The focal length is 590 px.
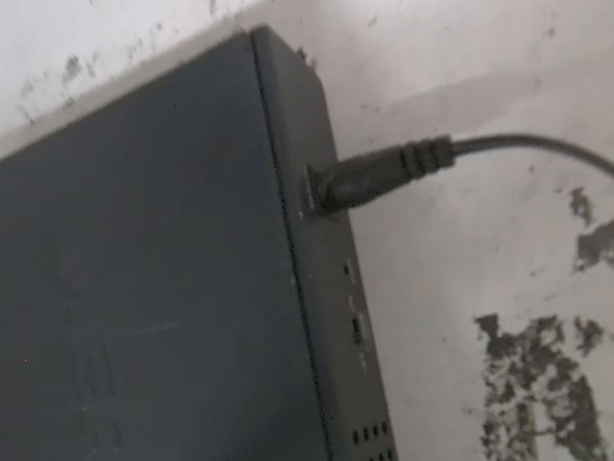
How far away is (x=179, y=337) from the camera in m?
0.11

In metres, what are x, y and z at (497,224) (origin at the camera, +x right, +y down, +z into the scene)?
(0.037, -0.001, 0.114)

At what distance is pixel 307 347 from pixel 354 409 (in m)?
0.01

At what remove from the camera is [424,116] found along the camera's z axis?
0.12 metres

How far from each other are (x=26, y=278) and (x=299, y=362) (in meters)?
0.07

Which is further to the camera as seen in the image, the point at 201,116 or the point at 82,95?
the point at 82,95

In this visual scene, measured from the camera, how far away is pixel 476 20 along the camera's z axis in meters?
0.12

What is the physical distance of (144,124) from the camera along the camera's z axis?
0.13 meters

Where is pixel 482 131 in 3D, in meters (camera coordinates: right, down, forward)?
(0.035, -0.018, 0.119)

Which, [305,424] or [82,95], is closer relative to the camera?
[305,424]

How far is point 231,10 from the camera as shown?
0.15 meters

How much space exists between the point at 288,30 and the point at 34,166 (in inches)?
2.53

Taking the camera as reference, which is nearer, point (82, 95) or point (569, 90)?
point (569, 90)

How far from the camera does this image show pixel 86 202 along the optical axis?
130 millimetres

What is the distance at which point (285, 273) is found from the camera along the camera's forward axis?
4.15 inches

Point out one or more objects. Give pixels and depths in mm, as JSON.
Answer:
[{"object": "black power lead", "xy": [379, 173], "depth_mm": 110}]

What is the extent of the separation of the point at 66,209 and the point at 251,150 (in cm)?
4.7

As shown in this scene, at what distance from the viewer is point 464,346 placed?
113mm
